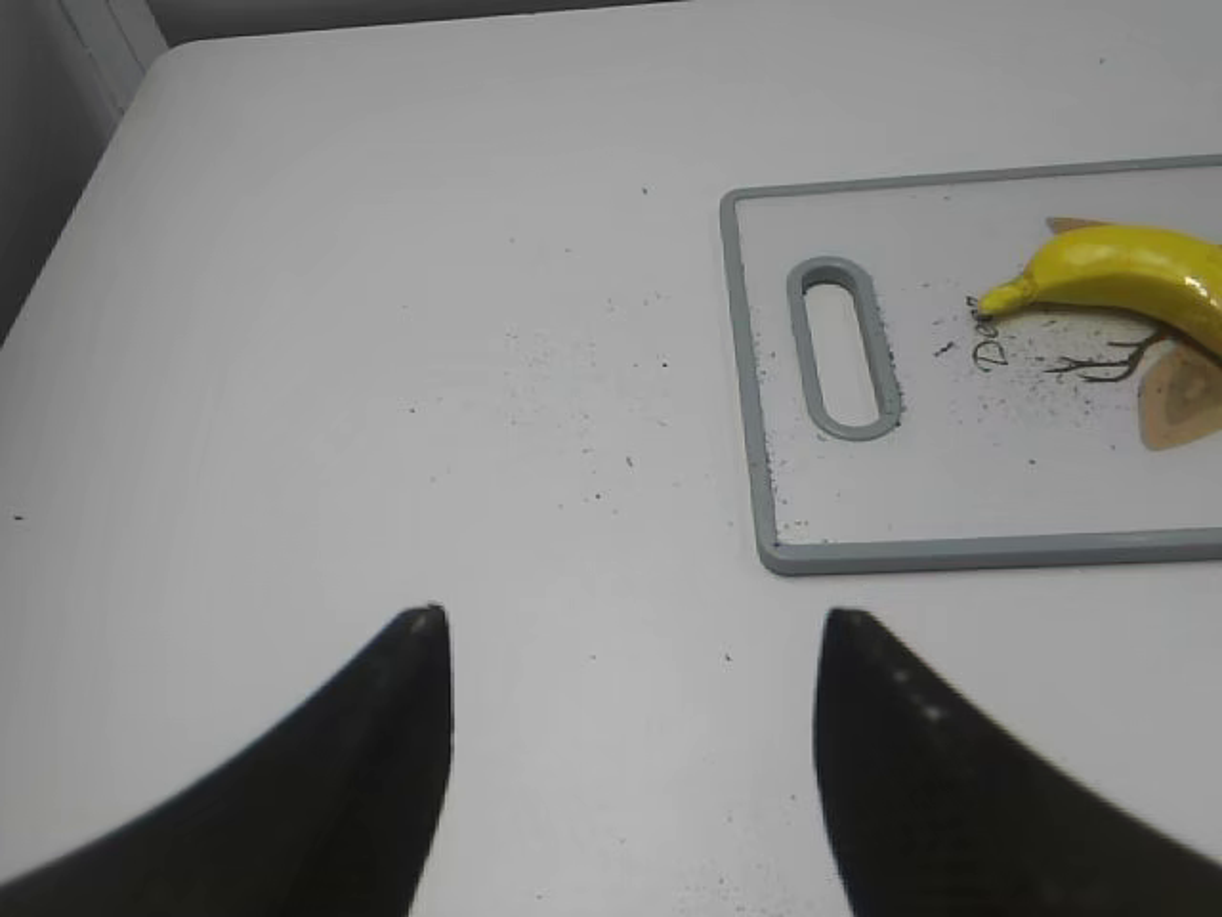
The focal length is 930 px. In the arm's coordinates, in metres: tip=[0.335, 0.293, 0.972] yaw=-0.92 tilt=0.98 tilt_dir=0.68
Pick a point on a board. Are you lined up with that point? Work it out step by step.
Board: at (764, 383)
Where the gripper would land if lowered straight down: below the image
Gap right in the image: about 0.056 m
Gap up in the image: about 0.222 m
Image right, in the arm's axes = (cos(yaw), sin(yaw)) = (cos(-0.92), sin(-0.92)) = (0.606, -0.796)
Image up, in the arm's axes = (-sin(yaw), cos(yaw)) = (0.796, 0.606)
Move = gap right * image right + gap up * image up = 0.056 * (0.606, -0.796) + 0.222 * (0.796, 0.606) = (0.211, 0.090) m
New position = tip + move = (0.335, 0.293) + (0.211, 0.090) = (0.546, 0.383) m
Length of the move = sqrt(0.211^2 + 0.090^2) = 0.229 m
Lined up (within 0.02 m)? 0.229 >= 0.02, so no
